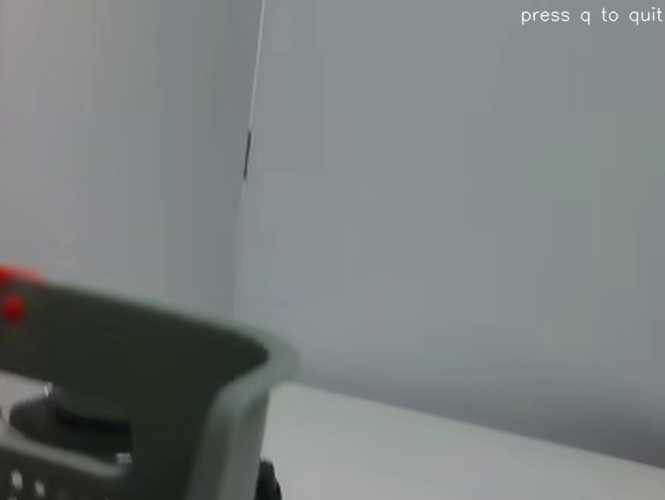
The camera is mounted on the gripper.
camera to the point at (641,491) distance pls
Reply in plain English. The point at (641,491) lies at roughly 0.812 meters from the camera.
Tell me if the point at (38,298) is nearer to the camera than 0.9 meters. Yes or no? Yes.
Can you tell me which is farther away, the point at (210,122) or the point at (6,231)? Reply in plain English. In this photo, of the point at (210,122) and the point at (6,231), the more distant one is the point at (210,122).
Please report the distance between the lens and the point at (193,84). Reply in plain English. The camera's distance to the point at (193,84) comes out to 0.828 meters.
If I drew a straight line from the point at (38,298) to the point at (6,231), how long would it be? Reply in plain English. The estimated distance from the point at (6,231) to the point at (38,298) is 0.240 meters.
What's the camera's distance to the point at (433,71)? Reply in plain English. From the lens, the point at (433,71) is about 0.905 meters away.
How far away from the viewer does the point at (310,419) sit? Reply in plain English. The point at (310,419) has a depth from the camera of 0.882 meters.
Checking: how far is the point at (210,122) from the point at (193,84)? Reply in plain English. The estimated distance from the point at (193,84) to the point at (210,122) is 0.048 meters.
